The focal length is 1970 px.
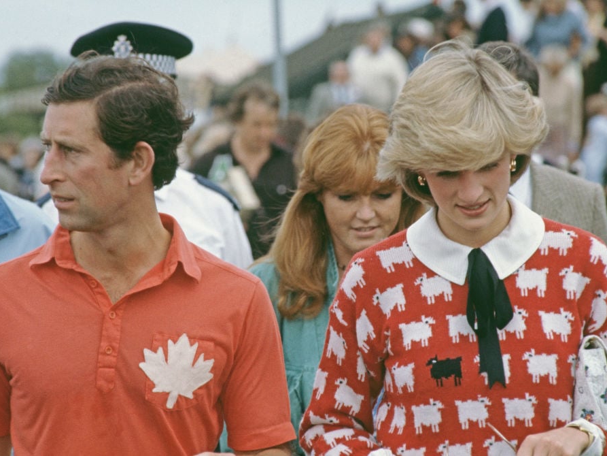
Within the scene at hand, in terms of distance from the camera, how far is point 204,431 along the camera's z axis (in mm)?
6056

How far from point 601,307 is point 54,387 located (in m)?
1.61

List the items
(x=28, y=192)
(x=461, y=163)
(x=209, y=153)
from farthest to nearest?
(x=28, y=192) > (x=209, y=153) > (x=461, y=163)

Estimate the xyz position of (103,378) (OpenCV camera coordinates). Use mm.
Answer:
(-584, 438, 5768)

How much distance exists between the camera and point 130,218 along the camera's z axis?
6.25 metres

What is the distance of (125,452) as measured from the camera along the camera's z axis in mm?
5811

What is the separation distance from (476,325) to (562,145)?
618 inches

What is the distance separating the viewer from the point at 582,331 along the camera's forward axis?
548 centimetres

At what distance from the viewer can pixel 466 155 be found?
17.6 ft

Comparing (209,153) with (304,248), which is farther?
(209,153)

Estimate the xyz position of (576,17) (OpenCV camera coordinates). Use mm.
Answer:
(3763, -2905, 27217)

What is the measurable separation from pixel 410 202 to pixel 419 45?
21312mm

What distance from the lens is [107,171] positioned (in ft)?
20.1

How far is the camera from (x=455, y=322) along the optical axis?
553cm

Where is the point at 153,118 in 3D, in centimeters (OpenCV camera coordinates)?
(-48, -35, 637)

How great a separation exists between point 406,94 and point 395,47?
2687 cm

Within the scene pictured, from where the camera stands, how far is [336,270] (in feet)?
27.1

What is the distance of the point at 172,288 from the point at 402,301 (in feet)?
2.68

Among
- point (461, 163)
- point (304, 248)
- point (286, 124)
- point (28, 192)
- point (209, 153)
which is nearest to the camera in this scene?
point (461, 163)

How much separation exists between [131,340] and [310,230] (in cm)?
261

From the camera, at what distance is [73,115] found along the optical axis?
20.0 feet

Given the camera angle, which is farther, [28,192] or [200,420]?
[28,192]

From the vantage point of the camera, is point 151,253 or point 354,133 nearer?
point 151,253
